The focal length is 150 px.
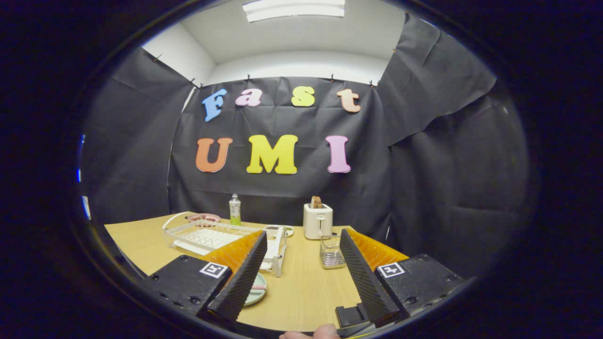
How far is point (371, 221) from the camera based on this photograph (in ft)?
3.167

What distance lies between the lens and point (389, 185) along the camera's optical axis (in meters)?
0.999

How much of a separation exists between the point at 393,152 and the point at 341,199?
0.544 m

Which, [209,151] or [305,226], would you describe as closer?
[305,226]

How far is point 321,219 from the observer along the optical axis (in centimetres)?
62.9

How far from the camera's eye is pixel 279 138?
98.4 cm

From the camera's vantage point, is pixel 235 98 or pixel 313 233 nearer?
pixel 313 233

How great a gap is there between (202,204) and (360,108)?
1.454 meters

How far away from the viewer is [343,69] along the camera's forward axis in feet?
3.708

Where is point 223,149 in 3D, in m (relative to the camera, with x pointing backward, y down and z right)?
(-0.932, -0.195, -0.572)

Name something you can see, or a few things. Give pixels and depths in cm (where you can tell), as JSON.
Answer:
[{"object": "white wire dish rack", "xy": [207, 234]}, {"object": "pale green plate", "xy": [256, 293]}, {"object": "green-labelled bottle", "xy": [234, 210], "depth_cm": 66.3}, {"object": "small clear basket", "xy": [331, 255]}, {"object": "wooden table", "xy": [306, 291]}, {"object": "white toaster", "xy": [318, 221], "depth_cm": 63.0}]

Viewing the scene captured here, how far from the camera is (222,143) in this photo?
93.5 centimetres

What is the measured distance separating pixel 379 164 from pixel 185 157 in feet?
4.779

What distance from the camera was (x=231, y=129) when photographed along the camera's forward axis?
95.4cm

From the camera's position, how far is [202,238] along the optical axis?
431 millimetres

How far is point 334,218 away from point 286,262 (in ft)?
2.020

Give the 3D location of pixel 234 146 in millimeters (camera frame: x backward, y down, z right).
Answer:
(-944, -215, -490)
